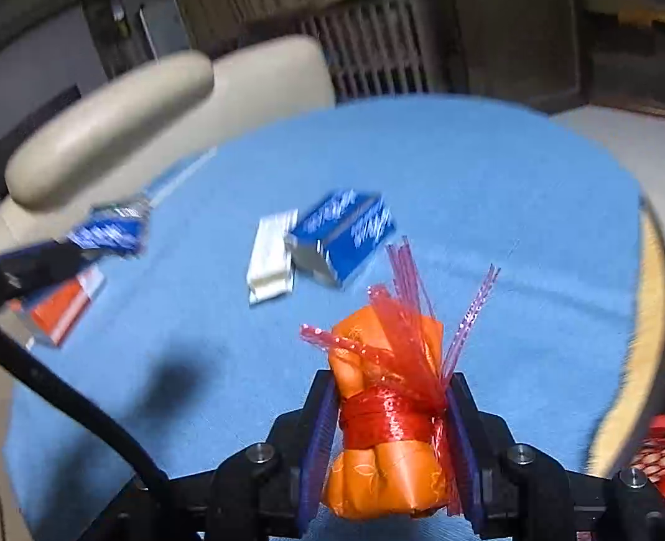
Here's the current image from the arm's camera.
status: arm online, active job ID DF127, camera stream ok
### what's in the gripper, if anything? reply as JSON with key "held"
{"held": "orange bundle tied with shiny red ribbon"}

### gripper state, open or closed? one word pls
Closed

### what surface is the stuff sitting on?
The items are on a round table covered with a blue cloth.

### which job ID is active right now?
The active job ID is DF127.

### Can you tell me which is farther away, the spot at [602, 31] or the blue box at [345, 230]?
spot at [602, 31]

